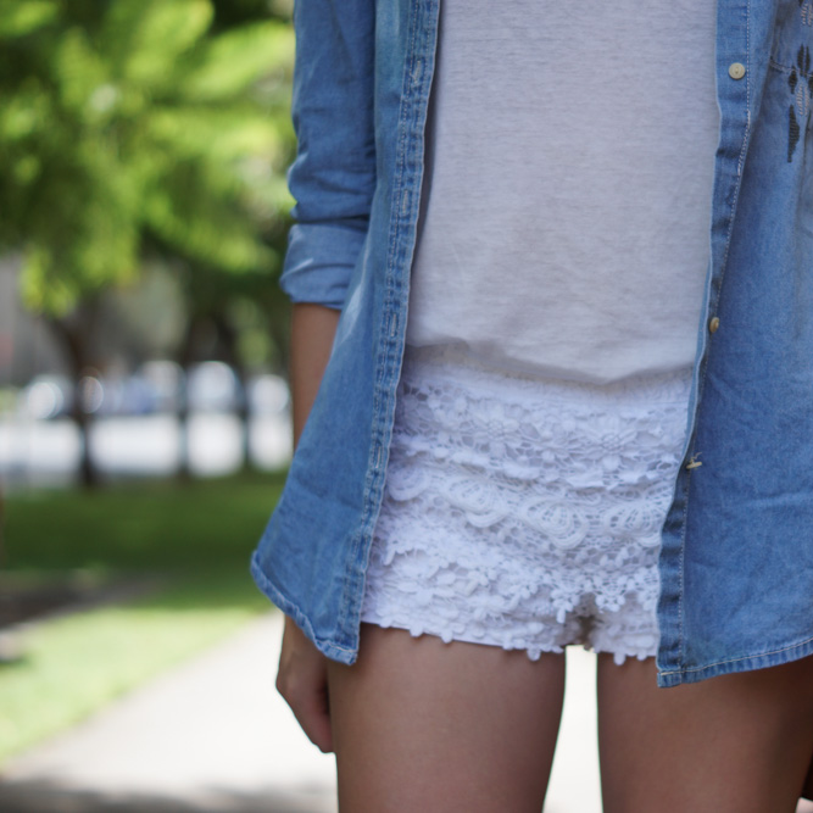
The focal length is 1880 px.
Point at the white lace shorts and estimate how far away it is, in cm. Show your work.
Pixel: (525, 506)
Endpoints: (372, 547), (677, 467)
Size in pixels = √((677 − 372)² + (547 − 467)²) = 315 px
Real size ≈ 21.6 cm
Distance = focal length × real size / size in pixels = 1880 × 21.6 / 315 = 128.9 cm
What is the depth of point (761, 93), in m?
1.268
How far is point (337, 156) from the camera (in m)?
1.380
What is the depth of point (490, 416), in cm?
128.5
